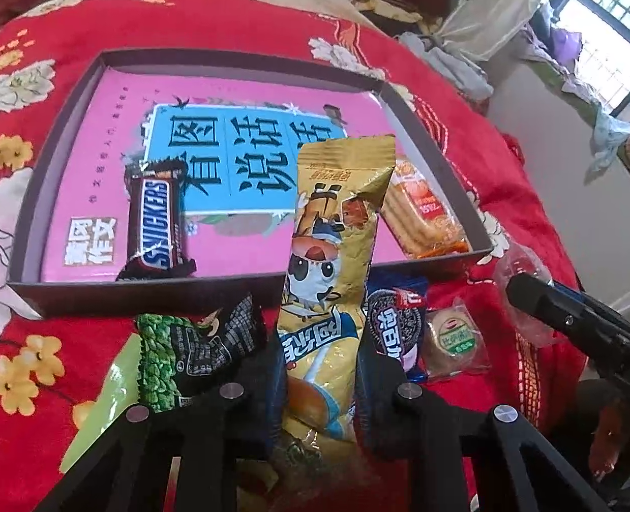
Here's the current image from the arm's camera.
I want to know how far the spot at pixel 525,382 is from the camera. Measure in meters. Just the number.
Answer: 0.196
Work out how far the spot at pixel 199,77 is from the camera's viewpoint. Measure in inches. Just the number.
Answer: 9.6
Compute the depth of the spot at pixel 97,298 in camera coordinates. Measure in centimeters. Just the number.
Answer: 11.3
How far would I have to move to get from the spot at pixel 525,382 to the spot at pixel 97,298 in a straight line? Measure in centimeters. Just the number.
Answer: 28.8
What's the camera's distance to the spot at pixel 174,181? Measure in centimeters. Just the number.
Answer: 16.3
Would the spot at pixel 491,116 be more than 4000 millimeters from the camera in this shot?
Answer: no
